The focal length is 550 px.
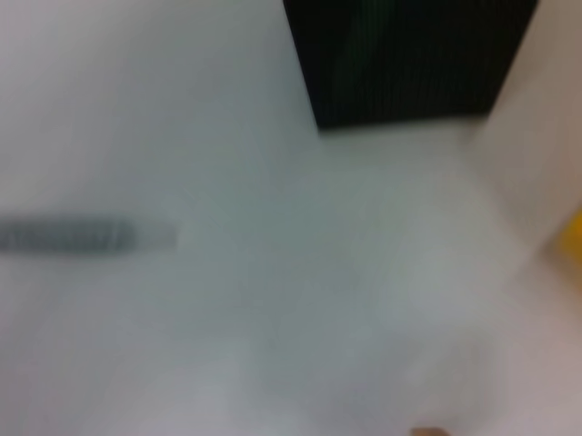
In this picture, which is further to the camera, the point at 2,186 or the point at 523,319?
the point at 2,186

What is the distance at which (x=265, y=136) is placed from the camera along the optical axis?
256 millimetres

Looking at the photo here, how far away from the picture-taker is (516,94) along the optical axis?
0.804 feet

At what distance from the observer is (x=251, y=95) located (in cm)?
26.2

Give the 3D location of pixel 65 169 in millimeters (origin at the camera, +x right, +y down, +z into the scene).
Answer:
(-110, -24, 264)

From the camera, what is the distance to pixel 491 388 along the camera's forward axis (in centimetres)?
21.5

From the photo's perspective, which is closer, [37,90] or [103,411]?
[103,411]

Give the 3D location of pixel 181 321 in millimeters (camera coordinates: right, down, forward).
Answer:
(-50, 44, 238)

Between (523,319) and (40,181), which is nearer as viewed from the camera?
(523,319)

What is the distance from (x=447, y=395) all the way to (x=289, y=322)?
0.069m

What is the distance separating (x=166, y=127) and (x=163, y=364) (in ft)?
0.360

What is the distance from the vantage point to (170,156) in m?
0.259

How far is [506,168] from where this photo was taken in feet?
0.778

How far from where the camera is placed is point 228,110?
0.262 metres

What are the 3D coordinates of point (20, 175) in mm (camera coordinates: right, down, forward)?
(-132, -21, 265)

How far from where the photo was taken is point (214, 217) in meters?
0.249

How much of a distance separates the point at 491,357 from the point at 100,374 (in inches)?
6.35

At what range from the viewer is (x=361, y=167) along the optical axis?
9.67 inches

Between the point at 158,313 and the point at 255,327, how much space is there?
0.044m

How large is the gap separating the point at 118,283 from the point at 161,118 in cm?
8.1

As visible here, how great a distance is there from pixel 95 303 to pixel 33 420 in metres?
0.054
